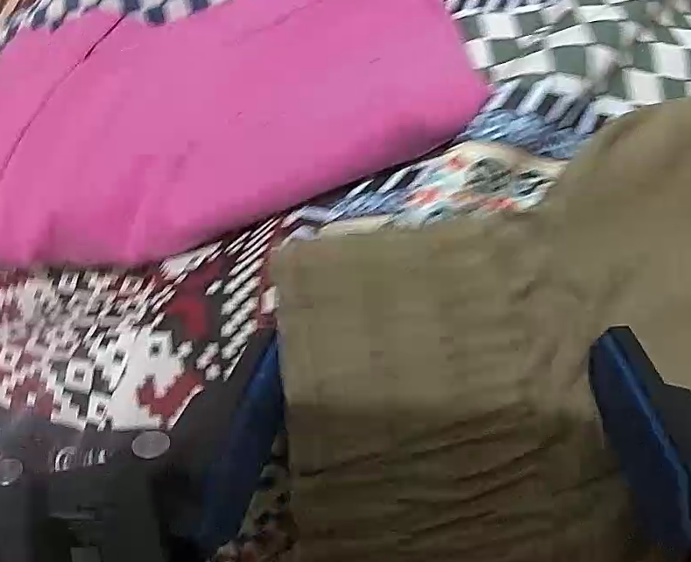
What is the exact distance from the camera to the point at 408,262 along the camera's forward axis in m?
0.118

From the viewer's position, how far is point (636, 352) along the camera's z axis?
0.303 ft

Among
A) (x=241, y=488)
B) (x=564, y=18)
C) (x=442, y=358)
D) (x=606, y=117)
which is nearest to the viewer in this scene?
(x=241, y=488)

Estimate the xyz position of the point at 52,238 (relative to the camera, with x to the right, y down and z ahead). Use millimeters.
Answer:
(-116, -12, 190)

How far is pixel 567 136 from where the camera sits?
149 millimetres

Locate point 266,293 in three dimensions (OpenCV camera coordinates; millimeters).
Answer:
(-23, 4, 154)

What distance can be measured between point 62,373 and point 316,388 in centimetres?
11.4

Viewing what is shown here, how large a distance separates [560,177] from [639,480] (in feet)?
0.263

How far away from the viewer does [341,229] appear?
0.516 ft

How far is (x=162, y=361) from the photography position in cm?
16.0

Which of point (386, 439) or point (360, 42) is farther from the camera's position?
point (360, 42)

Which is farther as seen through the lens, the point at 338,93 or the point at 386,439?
the point at 338,93

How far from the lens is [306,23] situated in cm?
22.1

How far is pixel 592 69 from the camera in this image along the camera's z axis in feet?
0.479

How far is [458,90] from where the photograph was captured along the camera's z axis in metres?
0.160

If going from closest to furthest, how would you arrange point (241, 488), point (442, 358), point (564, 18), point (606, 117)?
point (241, 488) → point (442, 358) → point (606, 117) → point (564, 18)

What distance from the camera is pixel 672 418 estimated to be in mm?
75

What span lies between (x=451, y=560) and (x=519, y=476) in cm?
2.2

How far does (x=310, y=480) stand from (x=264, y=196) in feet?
0.327

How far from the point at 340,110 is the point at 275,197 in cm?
3.8

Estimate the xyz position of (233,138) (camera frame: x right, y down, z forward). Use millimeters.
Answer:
(-42, -50, 190)

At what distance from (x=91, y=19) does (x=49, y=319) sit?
0.176m

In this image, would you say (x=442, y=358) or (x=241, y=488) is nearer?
(x=241, y=488)
